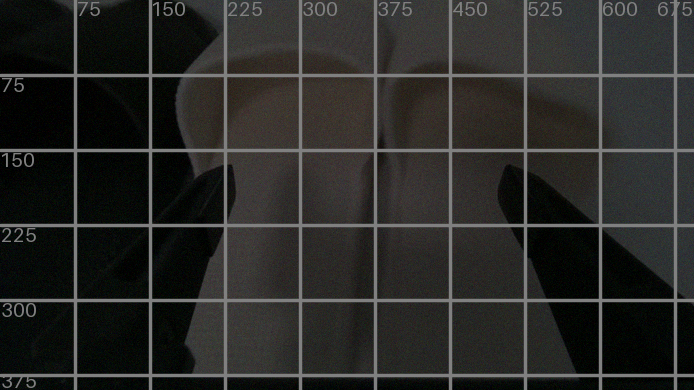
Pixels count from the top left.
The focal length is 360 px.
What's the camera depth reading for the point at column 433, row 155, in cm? 17.4cm
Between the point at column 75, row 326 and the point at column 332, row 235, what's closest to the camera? the point at column 75, row 326
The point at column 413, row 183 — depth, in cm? 16.9cm
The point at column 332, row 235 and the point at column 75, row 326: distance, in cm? 10.2cm
